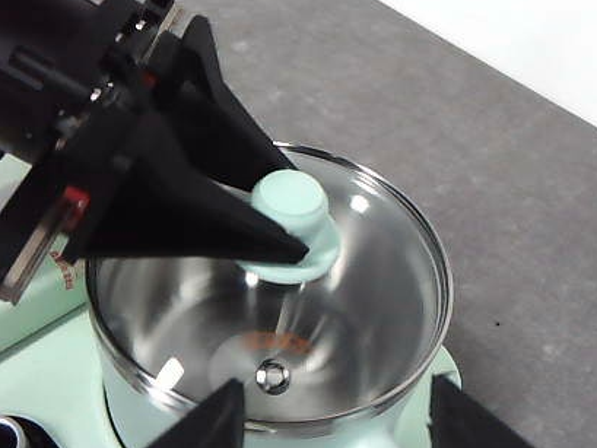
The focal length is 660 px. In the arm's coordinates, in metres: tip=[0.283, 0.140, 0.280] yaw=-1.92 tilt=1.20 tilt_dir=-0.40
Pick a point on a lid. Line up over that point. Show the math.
Lid: pixel (321, 349)
Spot straight below the gripper: below the picture
Offset right in the picture ≈ 0.015 m
Offset up in the picture ≈ 0.134 m
Picture right, in the arm's axes = (cos(yaw), sin(yaw)) = (cos(-1.92), sin(-1.92)) = (-0.342, -0.940)
Picture up, in the arm's axes = (-sin(yaw), cos(yaw)) = (0.940, -0.342)
Move = offset right × picture right + offset up × picture up = 0.015 × (-0.342, -0.940) + 0.134 × (0.940, -0.342) = (0.121, -0.060) m
Target = tip + move = (0.283, 0.140) + (0.121, -0.060) = (0.404, 0.080) m
Length of the move = √(0.121² + (-0.060)²) = 0.135 m
Lined up to begin with (within 0.02 m)? 0.135 ≥ 0.02, so no
